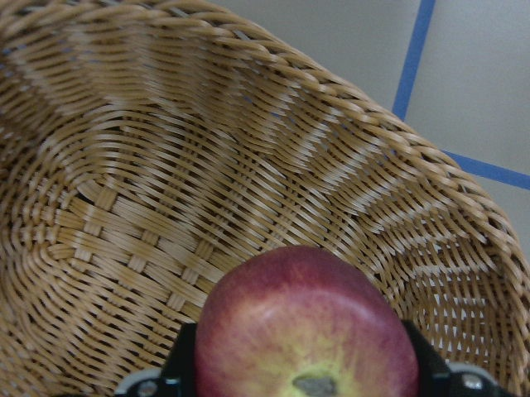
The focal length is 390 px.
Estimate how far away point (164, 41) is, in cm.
17.8
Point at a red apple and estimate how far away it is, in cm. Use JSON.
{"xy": [295, 324], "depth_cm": 11.5}
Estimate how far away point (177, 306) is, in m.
0.23
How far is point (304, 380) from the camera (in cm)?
11.4
